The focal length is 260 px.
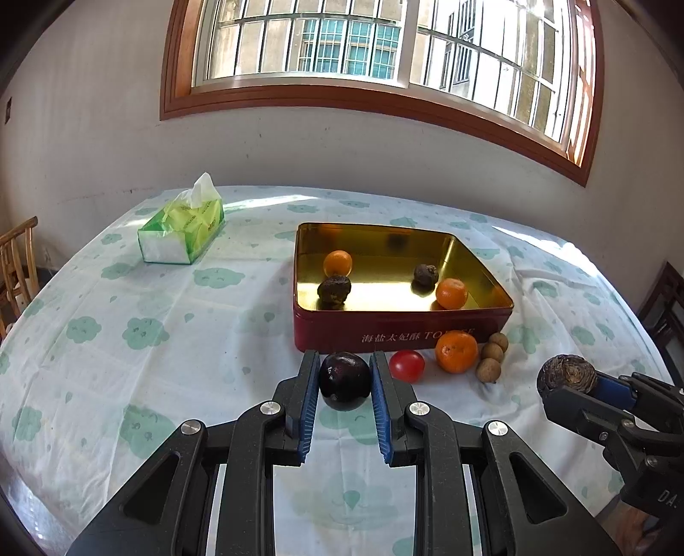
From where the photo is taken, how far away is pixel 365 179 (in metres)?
0.715

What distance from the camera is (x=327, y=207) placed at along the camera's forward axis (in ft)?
1.740

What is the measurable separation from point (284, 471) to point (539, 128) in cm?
128.3

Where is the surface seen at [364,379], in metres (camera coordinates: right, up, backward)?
(0.009, -0.039, -0.109)

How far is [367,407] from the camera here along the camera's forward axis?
0.637ft

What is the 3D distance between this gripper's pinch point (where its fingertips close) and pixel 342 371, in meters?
0.024

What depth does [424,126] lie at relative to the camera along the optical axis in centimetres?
61.2

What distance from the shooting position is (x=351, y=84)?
60.1cm

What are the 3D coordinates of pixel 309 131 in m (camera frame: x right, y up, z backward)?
(-0.095, 0.441, -0.633)

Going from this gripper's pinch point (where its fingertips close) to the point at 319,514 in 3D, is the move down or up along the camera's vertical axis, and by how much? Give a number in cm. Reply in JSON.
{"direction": "down", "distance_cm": 11.0}

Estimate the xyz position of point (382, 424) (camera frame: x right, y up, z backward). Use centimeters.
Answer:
(1.3, -4.6, -8.0)

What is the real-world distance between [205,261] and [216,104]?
58.1 centimetres

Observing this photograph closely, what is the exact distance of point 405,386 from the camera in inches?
3.72

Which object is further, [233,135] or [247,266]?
[233,135]

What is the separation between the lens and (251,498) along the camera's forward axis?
1.72 inches

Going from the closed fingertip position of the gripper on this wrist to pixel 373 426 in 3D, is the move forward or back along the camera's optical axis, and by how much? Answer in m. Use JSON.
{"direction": "forward", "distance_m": 0.051}

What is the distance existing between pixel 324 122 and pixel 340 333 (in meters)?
0.637

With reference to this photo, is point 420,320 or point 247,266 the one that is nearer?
point 420,320

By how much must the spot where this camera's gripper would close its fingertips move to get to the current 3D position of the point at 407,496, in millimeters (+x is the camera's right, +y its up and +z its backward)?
(44, -108, -6)

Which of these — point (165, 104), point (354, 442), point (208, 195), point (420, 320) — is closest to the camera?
point (354, 442)

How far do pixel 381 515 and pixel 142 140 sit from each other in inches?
42.69

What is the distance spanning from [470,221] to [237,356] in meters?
0.608

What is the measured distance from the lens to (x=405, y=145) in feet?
2.130

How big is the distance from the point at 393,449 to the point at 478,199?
0.850 m

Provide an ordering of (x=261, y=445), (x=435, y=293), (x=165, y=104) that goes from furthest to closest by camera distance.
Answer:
(x=165, y=104)
(x=435, y=293)
(x=261, y=445)

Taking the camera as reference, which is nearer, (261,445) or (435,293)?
(261,445)

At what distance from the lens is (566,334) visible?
262 millimetres
